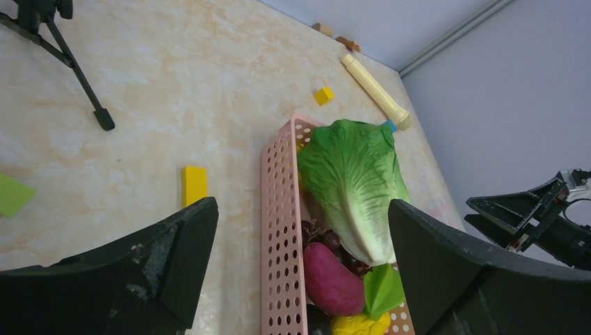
How big is the sideways gap from the hand to the perforated pink basket at (284, 212), and which way? No need to be exact.
=> 2 cm left
State whether the magenta sweet potato at (335, 289) appears left or right of the gripper.
[A] left
[B] right
=> B
What forward advance puts the fingertips level with the lettuce at (348, 158)?
[A] 24 cm
[B] 15 cm
=> B
tcp to the perforated pink basket at (284, 212) along the approach axis, how far
[A] 10 cm
[B] 18 cm
[C] 5 cm
=> A
In this wrist-cam shot, is the lettuce at (348, 158) on the left or the right side of the fingers?
[A] left
[B] right
=> B
